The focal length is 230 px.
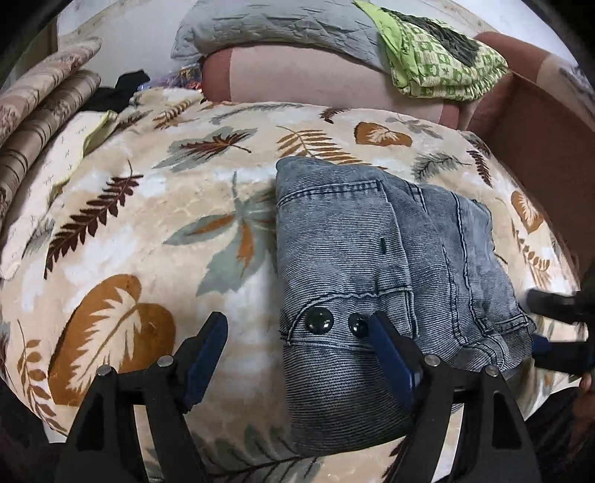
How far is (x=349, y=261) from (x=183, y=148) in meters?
0.318

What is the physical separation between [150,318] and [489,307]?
0.258 meters

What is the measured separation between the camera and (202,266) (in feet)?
0.580

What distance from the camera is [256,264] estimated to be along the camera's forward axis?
184 millimetres

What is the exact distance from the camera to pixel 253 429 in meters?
0.110

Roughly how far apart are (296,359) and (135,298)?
0.139 metres

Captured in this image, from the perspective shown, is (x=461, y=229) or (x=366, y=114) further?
(x=366, y=114)

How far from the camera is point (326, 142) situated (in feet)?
1.088

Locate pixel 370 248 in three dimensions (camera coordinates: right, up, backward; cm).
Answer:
(4.6, 0.5, -13.8)

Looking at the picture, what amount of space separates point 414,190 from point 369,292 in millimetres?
107

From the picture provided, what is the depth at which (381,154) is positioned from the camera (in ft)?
1.075

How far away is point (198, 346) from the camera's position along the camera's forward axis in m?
0.081

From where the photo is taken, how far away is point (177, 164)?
0.268 meters

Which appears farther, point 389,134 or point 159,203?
point 389,134

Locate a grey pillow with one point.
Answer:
(279, 26)

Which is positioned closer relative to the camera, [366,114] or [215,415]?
[215,415]

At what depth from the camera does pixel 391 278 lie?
12.7 centimetres

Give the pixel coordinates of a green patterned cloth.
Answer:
(439, 62)

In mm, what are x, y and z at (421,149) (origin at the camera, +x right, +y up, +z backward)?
(243, 208, -363)
